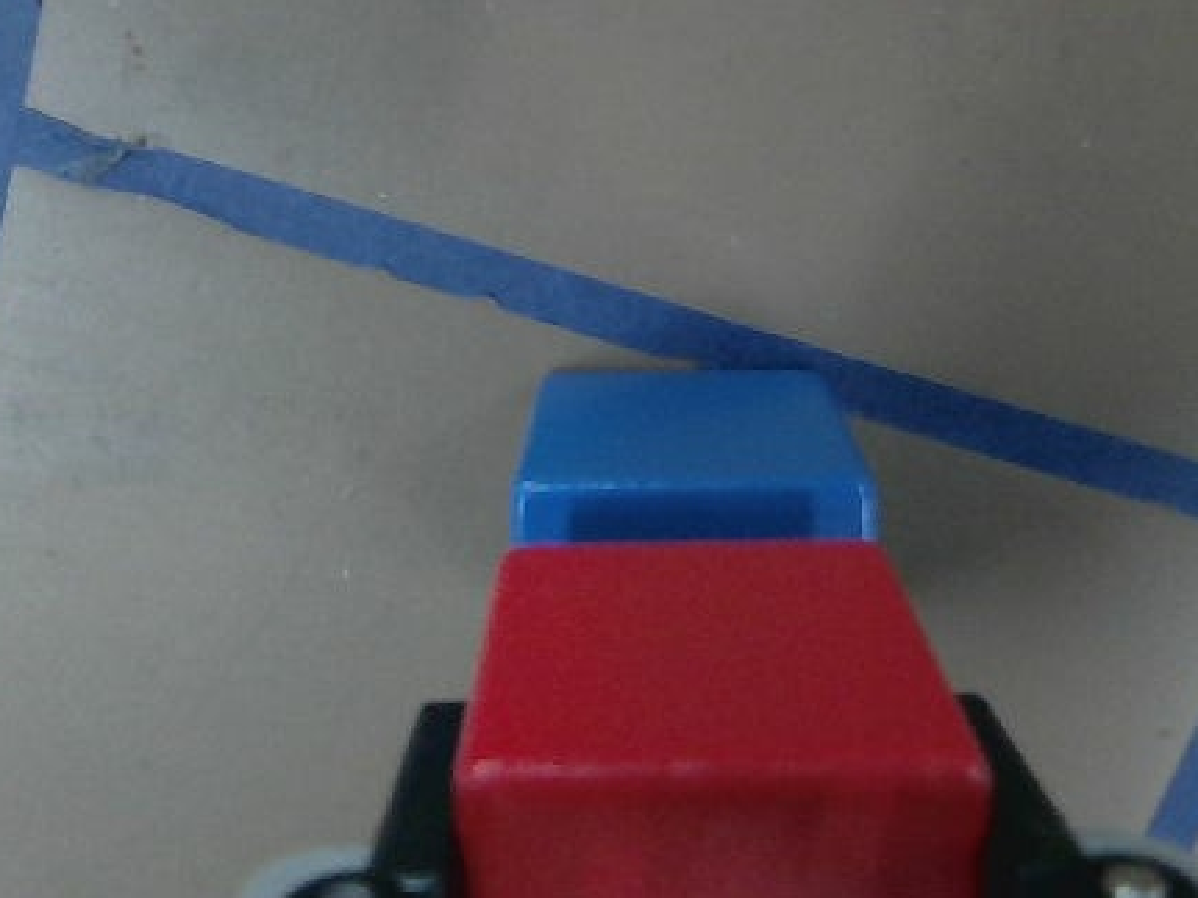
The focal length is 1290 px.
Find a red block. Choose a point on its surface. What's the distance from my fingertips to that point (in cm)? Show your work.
Where the fingertips would meet: at (699, 772), depth ≈ 16.0 cm
Red block: at (724, 774), depth ≈ 12.0 cm
Forward = object depth − fingertip depth = 12.0 − 16.0 = -4.0 cm
Right of the fingertips ≈ -0.1 cm
Down from the fingertips ≈ -1.4 cm
Distance = √(forward² + right² + down²) = √((-4.0)² + (-0.1)² + (-1.4)²) = 4.2 cm
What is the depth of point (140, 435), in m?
0.223
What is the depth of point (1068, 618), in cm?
22.8
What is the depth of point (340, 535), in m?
0.227
